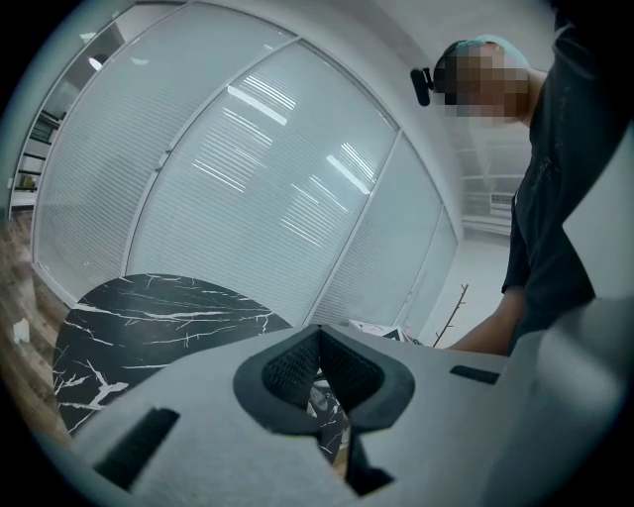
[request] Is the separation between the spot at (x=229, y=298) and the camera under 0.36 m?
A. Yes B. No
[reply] B
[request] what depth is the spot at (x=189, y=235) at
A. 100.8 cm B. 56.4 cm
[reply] B
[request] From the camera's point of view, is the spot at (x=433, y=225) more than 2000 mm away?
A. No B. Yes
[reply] A
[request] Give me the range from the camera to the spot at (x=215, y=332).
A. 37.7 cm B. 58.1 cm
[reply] A
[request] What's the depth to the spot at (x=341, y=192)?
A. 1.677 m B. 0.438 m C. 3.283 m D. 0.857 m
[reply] D
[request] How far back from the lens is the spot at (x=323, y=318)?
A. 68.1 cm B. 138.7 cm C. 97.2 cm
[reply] C
